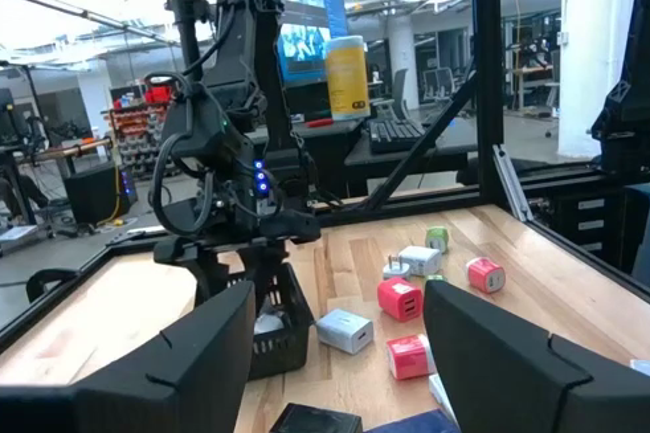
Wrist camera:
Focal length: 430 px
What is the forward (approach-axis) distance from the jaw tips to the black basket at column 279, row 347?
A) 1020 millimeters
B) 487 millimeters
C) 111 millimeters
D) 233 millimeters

D

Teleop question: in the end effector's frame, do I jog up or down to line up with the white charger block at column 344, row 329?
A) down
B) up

A

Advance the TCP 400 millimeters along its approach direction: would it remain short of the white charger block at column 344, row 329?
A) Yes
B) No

B

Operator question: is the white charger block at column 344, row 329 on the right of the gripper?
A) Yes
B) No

A

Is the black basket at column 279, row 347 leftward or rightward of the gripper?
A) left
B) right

A

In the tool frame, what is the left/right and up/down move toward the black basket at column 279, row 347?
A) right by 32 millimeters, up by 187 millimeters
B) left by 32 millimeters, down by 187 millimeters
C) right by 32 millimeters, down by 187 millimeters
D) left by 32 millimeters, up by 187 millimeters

B

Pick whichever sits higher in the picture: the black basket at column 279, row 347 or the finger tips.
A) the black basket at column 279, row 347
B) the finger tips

B

